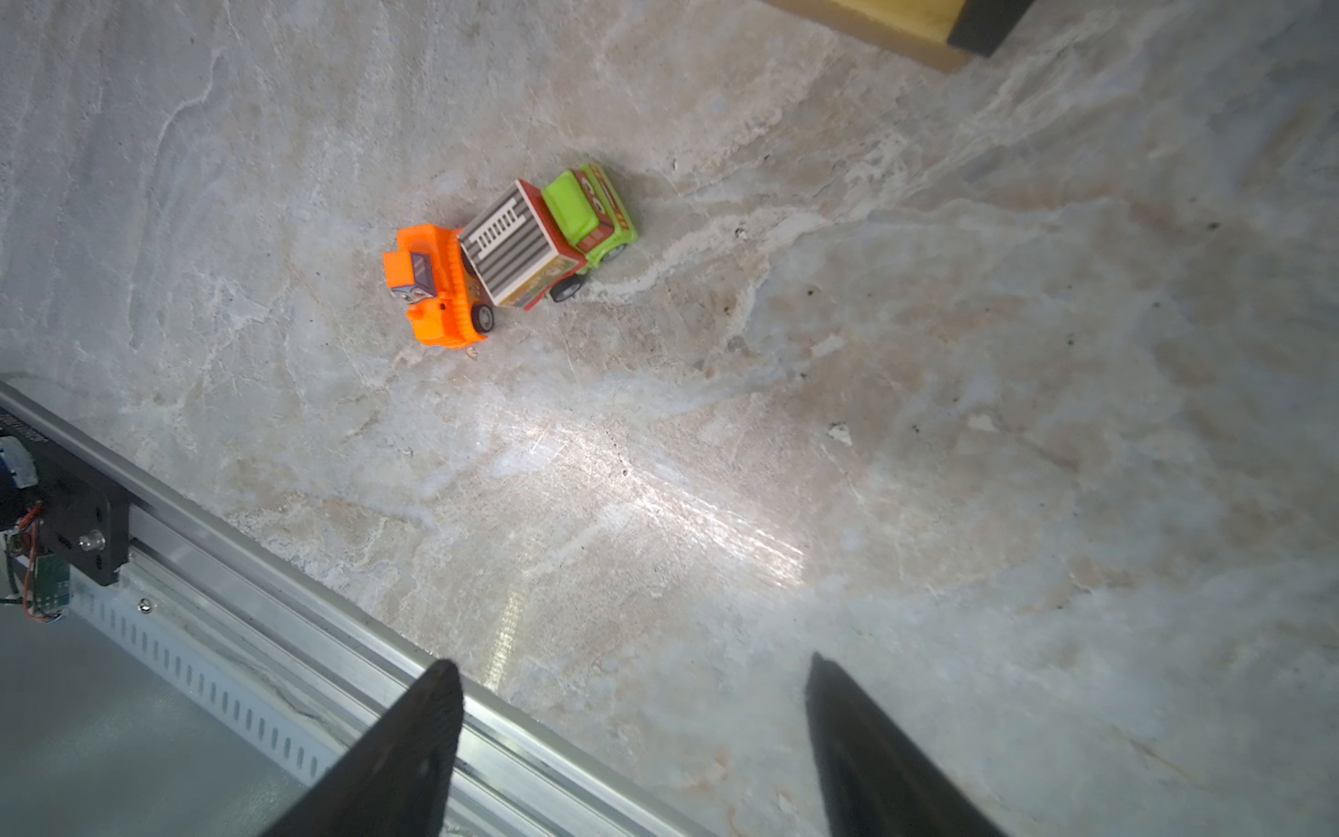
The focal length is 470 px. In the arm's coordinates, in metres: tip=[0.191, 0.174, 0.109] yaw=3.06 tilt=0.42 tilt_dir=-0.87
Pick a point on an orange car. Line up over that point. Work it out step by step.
Orange car: pixel (429, 280)
Spot straight below the gripper: (704, 509)
Gap right in the image: about -0.101 m
Gap up in the image: about 0.083 m
Image right, in the arm's axes = (cos(yaw), sin(yaw)) = (cos(3.06), sin(3.06)) = (-0.997, 0.082)
Image up, in the arm's axes = (-sin(yaw), cos(yaw)) = (-0.082, -0.997)
Move = gap right * image right + gap up * image up = -0.101 * (-0.997, 0.082) + 0.083 * (-0.082, -0.997) = (0.094, -0.091) m
Target = tip + move = (0.191, 0.174) + (0.094, -0.091) = (0.285, 0.083) m
Length of the move = sqrt(0.094^2 + (-0.091)^2) = 0.131 m
Already lined up (within 0.02 m)? 0.131 >= 0.02, so no
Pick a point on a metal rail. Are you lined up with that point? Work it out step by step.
Metal rail: pixel (286, 640)
Spot straight below the gripper: (704, 509)
Gap right in the image: about -0.248 m
Gap up in the image: about -0.105 m
Image right, in the arm's axes = (cos(yaw), sin(yaw)) = (cos(3.06), sin(3.06)) = (-0.997, 0.082)
Image up, in the arm's axes = (-sin(yaw), cos(yaw)) = (-0.082, -0.997)
Move = gap right * image right + gap up * image up = -0.248 * (-0.997, 0.082) + (-0.105) * (-0.082, -0.997) = (0.256, 0.084) m
Target = tip + move = (0.191, 0.174) + (0.256, 0.084) = (0.447, 0.258) m
Length of the move = sqrt(0.256^2 + 0.084^2) = 0.269 m
Lined up (within 0.02 m)? 0.269 >= 0.02, so no
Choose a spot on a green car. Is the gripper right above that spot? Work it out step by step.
Green car: pixel (583, 201)
Spot straight below the gripper: (704, 509)
Gap right in the image: about -0.038 m
Gap up in the image: about 0.104 m
Image right, in the arm's axes = (cos(yaw), sin(yaw)) = (cos(3.06), sin(3.06)) = (-0.997, 0.082)
Image up, in the arm's axes = (-sin(yaw), cos(yaw)) = (-0.082, -0.997)
Move = gap right * image right + gap up * image up = -0.038 * (-0.997, 0.082) + 0.104 * (-0.082, -0.997) = (0.029, -0.107) m
Target = tip + move = (0.191, 0.174) + (0.029, -0.107) = (0.220, 0.067) m
Length of the move = sqrt(0.029^2 + (-0.107)^2) = 0.111 m
Lined up (within 0.02 m)? 0.111 >= 0.02, so no
